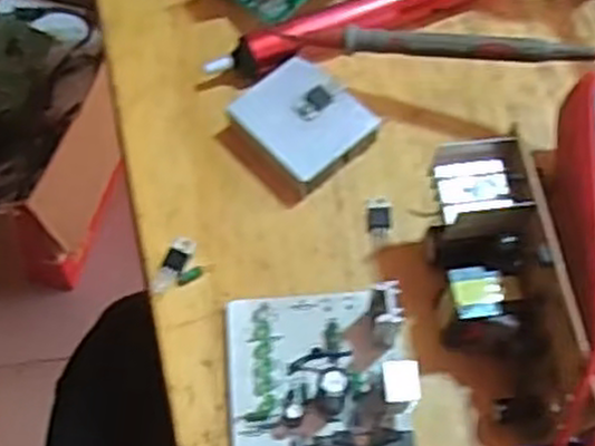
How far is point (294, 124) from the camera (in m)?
0.376
